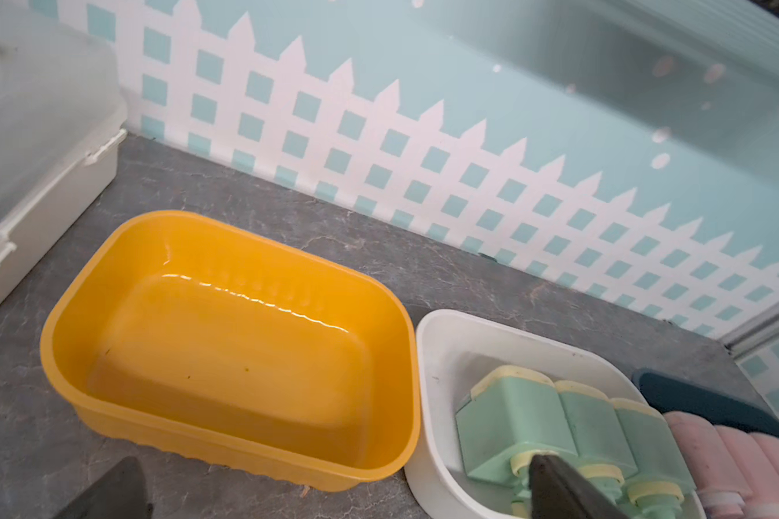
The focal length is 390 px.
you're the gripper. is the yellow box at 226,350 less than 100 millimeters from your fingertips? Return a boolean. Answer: False
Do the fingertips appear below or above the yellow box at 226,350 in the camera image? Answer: Below
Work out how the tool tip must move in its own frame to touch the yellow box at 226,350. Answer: Left by 89 millimeters, down by 120 millimeters and forward by 195 millimeters
